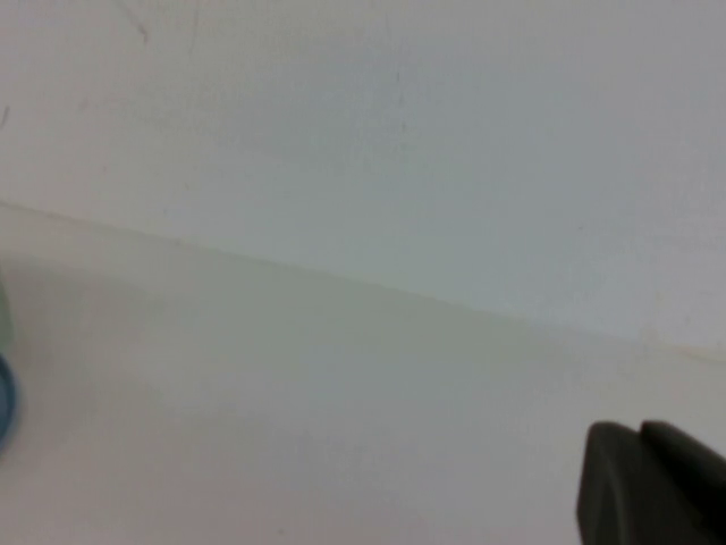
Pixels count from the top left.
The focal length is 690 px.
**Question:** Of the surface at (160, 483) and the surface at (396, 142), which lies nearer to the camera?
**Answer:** The surface at (160, 483), I think.

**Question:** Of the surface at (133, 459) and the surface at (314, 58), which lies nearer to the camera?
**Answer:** The surface at (133, 459), I think.

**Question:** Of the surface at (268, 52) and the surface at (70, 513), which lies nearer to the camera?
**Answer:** The surface at (70, 513), I think.

